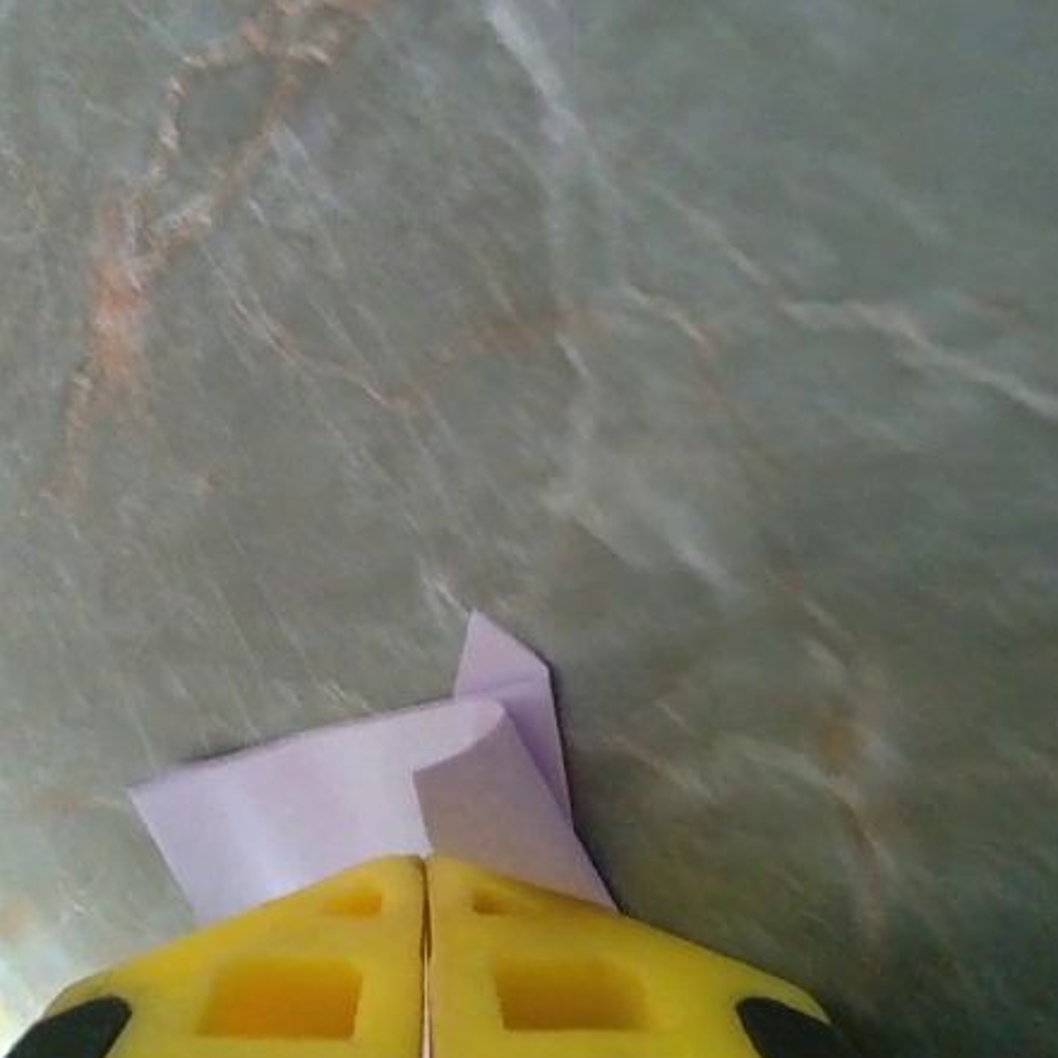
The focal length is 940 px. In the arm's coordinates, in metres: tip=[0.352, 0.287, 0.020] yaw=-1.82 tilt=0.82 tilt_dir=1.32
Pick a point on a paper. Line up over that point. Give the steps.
Paper: at (325, 795)
Where the gripper would land: (439, 894)
Gap right in the image ≈ -0.016 m
Gap up in the image ≈ 0.003 m
Image right, in the arm's axes = (cos(yaw), sin(yaw)) = (cos(-1.82), sin(-1.82)) = (-0.247, -0.969)
Image up, in the arm's axes = (-sin(yaw), cos(yaw)) = (0.969, -0.247)
Move = gap right × image right + gap up × image up = -0.016 × (-0.247, -0.969) + 0.003 × (0.969, -0.247) = (0.007, 0.015) m
Goal = tip + move = (0.352, 0.287) + (0.007, 0.015) = (0.359, 0.302) m
Distance to move = √(0.007² + 0.015²) = 0.017 m
Lined up to begin with (within 0.02 m)? 0.017 < 0.02, so yes
